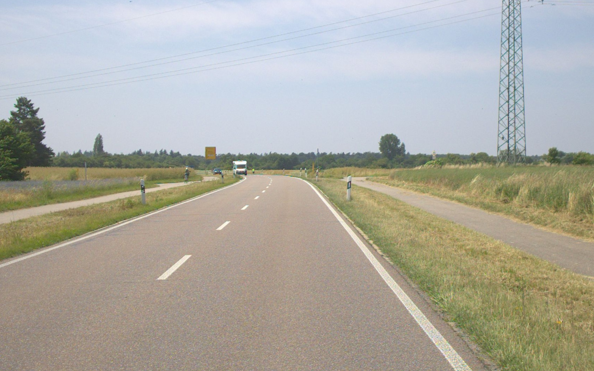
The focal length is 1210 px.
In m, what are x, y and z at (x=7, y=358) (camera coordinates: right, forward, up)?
(-2.26, 9.47, -1.34)

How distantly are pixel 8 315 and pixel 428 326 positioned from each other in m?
4.30

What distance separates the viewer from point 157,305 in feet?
42.5

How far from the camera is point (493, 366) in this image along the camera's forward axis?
9.28 metres

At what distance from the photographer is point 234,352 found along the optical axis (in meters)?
9.76

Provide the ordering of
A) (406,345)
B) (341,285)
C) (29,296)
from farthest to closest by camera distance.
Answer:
1. (341,285)
2. (29,296)
3. (406,345)

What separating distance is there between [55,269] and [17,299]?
387cm

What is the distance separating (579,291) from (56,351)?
27.0 ft

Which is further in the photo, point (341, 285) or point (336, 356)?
point (341, 285)

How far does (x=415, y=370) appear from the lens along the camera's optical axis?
29.4ft

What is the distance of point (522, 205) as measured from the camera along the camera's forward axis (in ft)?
140

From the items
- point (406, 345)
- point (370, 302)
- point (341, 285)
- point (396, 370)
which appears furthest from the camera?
point (341, 285)

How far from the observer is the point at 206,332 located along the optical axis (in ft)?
35.5

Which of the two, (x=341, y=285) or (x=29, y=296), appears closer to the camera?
(x=29, y=296)

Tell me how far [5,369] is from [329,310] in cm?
433

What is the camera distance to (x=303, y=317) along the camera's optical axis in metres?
11.9

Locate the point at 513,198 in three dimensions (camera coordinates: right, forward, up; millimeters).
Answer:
(8390, 46736, -495)

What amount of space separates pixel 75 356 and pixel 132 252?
37.3ft

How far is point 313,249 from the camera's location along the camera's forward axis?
68.8 feet

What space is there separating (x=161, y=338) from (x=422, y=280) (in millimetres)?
5826

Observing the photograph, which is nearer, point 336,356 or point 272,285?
point 336,356

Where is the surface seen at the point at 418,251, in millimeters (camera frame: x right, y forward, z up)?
(1954, 19457, -1048)

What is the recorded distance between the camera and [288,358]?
30.5ft
